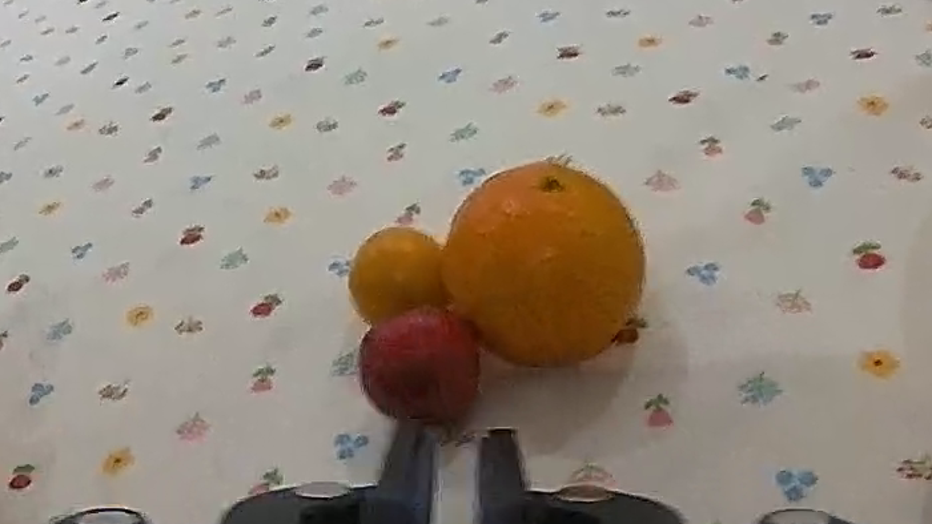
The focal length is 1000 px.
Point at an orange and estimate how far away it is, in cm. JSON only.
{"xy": [545, 258], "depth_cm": 18.9}
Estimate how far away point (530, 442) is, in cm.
18.7
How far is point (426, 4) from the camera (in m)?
0.353
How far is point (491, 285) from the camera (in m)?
0.193
